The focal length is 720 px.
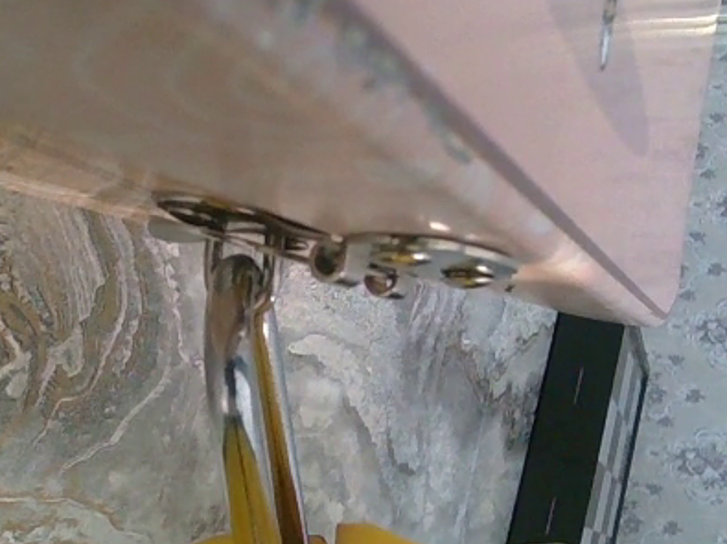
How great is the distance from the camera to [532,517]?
17.37 inches

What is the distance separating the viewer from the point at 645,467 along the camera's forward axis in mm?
615

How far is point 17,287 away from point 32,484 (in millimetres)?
36

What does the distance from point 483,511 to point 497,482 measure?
2.5 centimetres

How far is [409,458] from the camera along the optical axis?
289 mm

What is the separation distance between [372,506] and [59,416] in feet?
0.53

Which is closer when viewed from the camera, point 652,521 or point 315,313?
point 315,313

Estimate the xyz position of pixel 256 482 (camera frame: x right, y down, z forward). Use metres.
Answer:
(-0.010, 0.020, 0.069)

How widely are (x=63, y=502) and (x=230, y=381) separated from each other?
0.08m

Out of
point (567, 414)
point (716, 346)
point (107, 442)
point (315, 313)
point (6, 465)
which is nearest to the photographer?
point (6, 465)

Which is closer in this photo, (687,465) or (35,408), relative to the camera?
(35,408)

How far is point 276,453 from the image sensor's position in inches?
2.85

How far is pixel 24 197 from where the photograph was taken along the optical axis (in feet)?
0.36

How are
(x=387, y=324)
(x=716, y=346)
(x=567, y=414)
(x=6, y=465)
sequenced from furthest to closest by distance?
(x=716, y=346) → (x=567, y=414) → (x=387, y=324) → (x=6, y=465)

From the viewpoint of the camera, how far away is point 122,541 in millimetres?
142

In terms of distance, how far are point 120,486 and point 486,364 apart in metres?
0.25

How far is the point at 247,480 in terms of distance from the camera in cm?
6.8

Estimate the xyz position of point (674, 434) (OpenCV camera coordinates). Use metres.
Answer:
(0.251, 0.133, 0.618)

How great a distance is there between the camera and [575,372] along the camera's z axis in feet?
1.52

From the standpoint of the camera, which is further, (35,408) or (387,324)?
(387,324)

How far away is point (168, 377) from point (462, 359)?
0.659 feet

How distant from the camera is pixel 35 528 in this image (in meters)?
0.12

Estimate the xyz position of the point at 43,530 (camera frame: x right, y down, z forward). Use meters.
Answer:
(-0.058, 0.047, 0.122)
